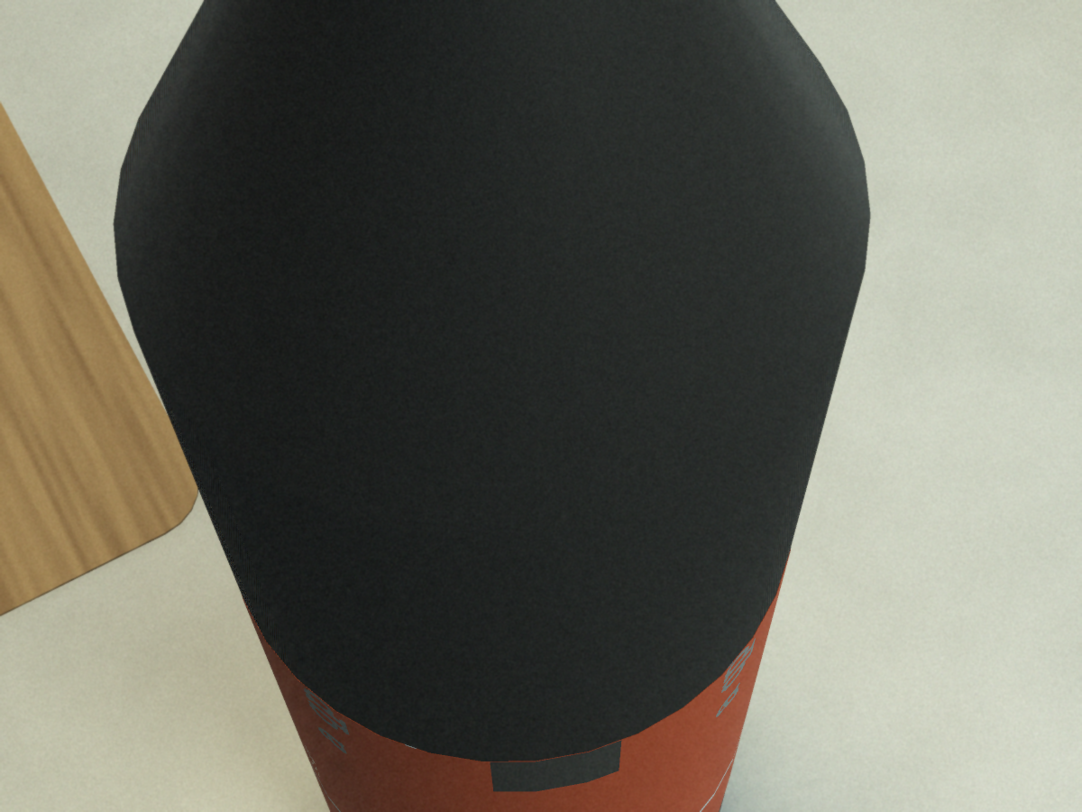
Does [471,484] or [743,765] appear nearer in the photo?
[471,484]

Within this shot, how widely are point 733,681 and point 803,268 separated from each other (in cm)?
10.1

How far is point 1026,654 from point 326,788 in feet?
0.606

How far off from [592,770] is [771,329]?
0.099 metres

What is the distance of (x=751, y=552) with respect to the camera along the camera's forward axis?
224mm

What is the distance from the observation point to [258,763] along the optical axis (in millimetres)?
415

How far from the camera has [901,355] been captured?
46.6 centimetres

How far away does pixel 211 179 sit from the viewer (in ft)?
0.591

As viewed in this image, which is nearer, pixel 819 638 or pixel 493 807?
pixel 493 807

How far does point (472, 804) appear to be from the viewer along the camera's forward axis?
27.5 cm

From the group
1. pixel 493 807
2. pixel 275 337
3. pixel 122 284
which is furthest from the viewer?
pixel 493 807

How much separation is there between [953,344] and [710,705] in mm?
222

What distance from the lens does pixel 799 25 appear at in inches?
20.45

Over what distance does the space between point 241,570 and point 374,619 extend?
0.032 m

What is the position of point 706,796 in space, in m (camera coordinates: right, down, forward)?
(0.030, 0.071, 0.326)

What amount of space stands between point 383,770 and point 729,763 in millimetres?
86

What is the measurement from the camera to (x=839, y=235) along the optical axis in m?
0.196

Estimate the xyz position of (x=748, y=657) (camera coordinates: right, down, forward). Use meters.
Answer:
(0.032, 0.038, 0.271)

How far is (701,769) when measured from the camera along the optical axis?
30.0cm

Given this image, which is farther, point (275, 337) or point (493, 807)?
point (493, 807)

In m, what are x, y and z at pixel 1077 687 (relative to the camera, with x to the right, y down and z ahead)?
(0.127, 0.066, 0.421)

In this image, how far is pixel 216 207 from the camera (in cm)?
18.0

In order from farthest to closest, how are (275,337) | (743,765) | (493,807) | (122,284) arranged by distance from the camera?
(743,765) → (493,807) → (122,284) → (275,337)
